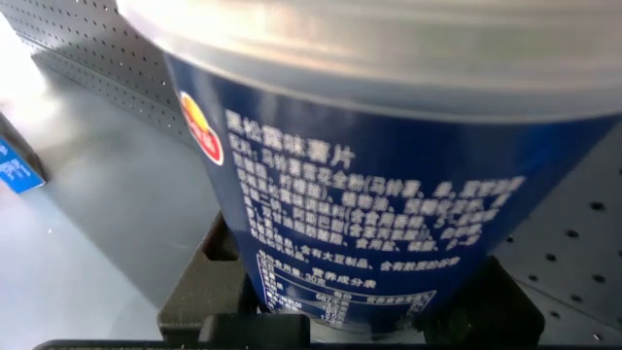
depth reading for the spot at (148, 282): 31.1 cm
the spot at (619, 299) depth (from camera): 19.5 cm
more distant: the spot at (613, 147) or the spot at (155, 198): the spot at (155, 198)
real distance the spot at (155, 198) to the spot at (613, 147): 42.4 cm
